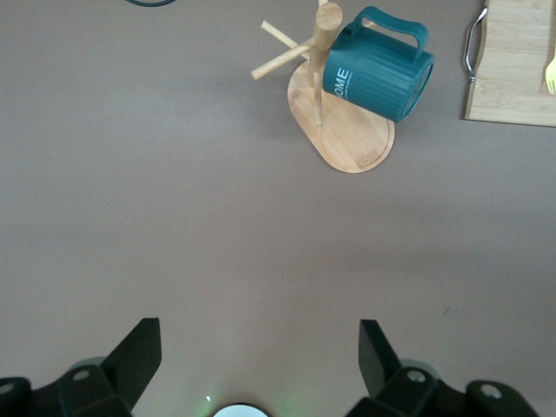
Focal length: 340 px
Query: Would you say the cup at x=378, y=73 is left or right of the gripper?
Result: Right
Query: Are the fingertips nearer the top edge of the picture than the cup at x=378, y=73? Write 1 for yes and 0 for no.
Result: 0
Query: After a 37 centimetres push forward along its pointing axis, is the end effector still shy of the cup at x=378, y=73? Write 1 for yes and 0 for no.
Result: 0
